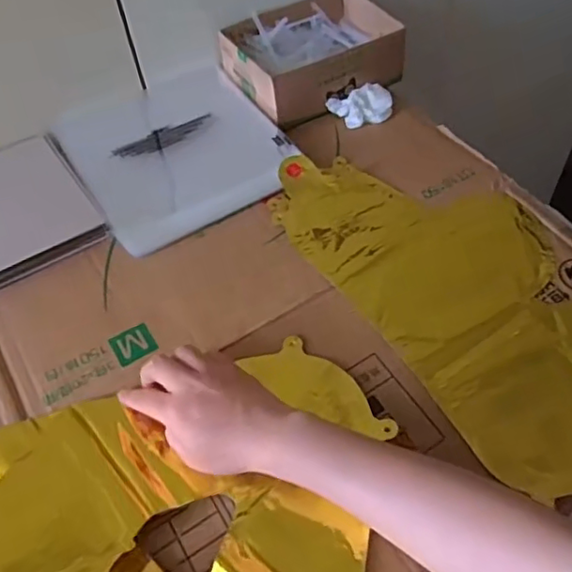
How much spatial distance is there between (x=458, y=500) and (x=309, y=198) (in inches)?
13.48

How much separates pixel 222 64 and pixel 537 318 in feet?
1.54

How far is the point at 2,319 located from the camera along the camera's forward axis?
554 millimetres

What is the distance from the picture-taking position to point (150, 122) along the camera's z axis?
0.74 m

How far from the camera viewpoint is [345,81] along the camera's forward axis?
678 millimetres

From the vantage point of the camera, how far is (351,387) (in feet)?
1.58

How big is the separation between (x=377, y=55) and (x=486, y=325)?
0.35 meters

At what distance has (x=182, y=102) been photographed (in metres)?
0.74

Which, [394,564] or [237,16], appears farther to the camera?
[237,16]

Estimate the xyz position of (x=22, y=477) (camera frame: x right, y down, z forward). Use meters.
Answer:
(-0.182, 0.132, 0.435)

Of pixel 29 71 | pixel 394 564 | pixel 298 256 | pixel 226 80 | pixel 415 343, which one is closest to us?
pixel 394 564

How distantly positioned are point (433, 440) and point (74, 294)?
0.34 metres

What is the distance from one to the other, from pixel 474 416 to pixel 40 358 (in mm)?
364

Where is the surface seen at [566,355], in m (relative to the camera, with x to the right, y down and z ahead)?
(0.239, 0.059, 0.499)

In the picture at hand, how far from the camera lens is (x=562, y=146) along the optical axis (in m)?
1.42

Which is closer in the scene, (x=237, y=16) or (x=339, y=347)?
(x=339, y=347)

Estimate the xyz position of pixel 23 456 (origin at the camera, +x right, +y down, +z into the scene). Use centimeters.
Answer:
(-18.7, 12.2, 45.0)

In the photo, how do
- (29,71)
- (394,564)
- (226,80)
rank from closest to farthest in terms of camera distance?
(394,564), (29,71), (226,80)

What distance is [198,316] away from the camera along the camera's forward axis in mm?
540

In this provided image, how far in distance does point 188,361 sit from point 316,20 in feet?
1.62

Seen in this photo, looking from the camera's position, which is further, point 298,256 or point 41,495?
point 298,256

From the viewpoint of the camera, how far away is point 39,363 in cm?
52.5

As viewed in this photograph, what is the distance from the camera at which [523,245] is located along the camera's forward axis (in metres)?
0.57
